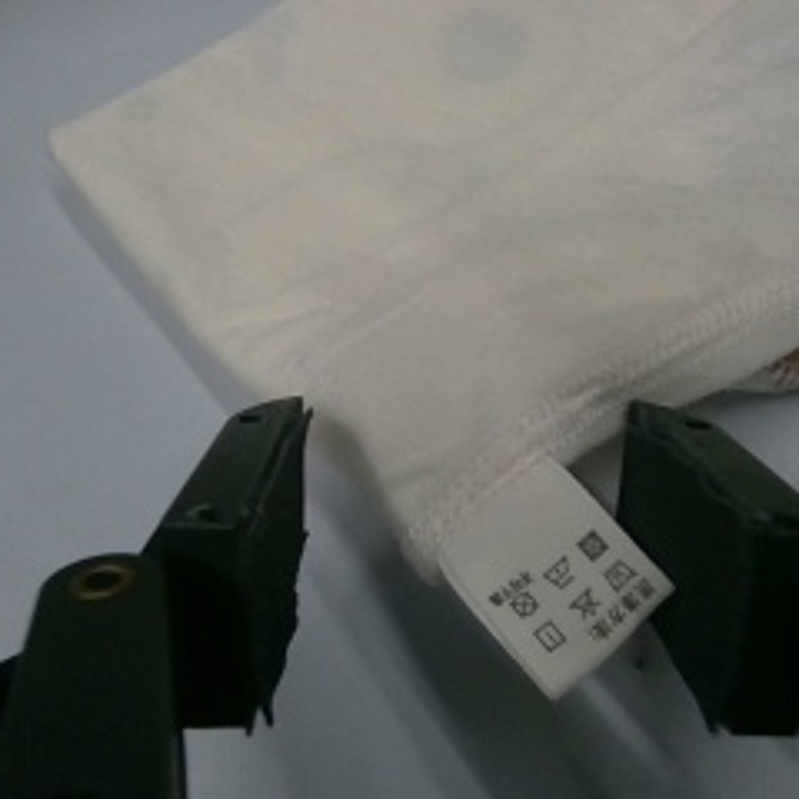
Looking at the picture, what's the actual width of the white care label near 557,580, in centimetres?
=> 1.9 centimetres
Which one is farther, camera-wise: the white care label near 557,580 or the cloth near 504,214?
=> the cloth
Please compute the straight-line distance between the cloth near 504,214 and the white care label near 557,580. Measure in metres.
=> 0.076 metres
